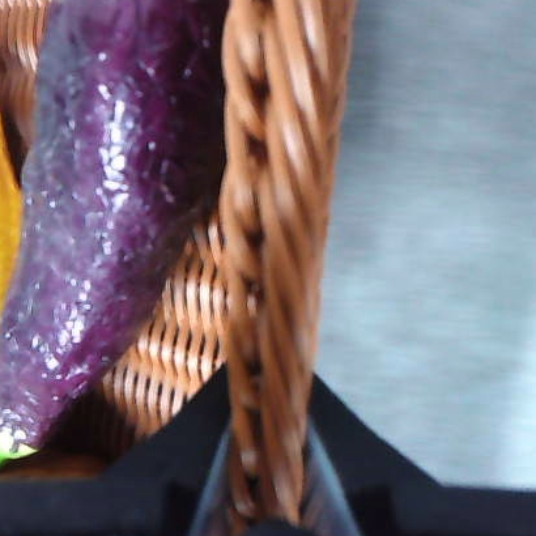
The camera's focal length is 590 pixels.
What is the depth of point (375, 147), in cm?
17.1
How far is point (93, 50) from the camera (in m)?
0.12
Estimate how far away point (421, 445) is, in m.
0.19
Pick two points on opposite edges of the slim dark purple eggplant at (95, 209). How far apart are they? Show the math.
Real size ≈ 4.2 cm
Endpoints: (24, 197), (190, 226)
Size in the image = √((190 - 24)² + (226 - 197)²) = 169 px
